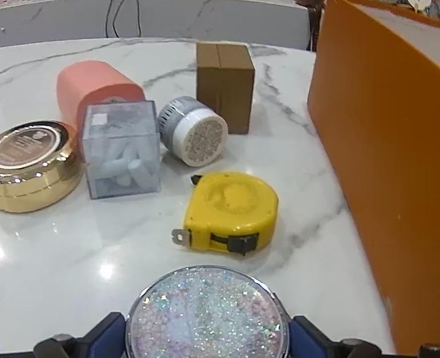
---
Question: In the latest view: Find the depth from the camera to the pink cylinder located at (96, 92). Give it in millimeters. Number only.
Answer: 233

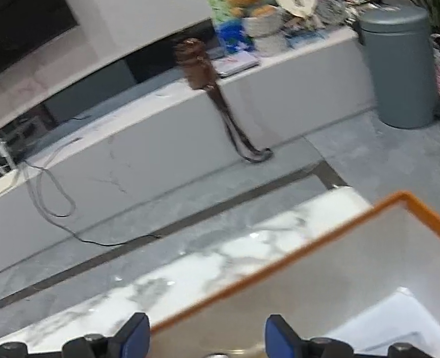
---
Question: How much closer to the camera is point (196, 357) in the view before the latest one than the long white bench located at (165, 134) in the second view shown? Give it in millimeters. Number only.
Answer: 1143

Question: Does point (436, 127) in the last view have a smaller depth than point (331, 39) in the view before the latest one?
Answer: nope

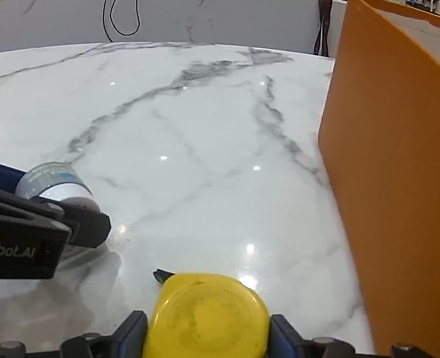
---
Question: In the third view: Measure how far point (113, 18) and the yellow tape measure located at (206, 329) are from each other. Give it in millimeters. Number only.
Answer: 1343

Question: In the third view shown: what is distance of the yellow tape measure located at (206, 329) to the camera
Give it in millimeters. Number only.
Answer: 122

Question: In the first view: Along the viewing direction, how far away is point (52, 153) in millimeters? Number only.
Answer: 218

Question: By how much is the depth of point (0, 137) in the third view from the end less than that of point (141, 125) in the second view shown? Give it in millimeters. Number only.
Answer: 996

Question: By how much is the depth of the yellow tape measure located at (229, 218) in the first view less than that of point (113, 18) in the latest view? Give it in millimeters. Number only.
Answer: 1043

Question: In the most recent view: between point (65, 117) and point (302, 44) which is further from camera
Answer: point (302, 44)

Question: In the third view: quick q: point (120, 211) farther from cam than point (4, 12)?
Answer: nope

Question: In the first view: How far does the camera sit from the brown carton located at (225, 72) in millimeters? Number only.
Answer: 262

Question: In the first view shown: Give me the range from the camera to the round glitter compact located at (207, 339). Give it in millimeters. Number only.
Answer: 121

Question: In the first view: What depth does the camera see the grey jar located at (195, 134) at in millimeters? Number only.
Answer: 238

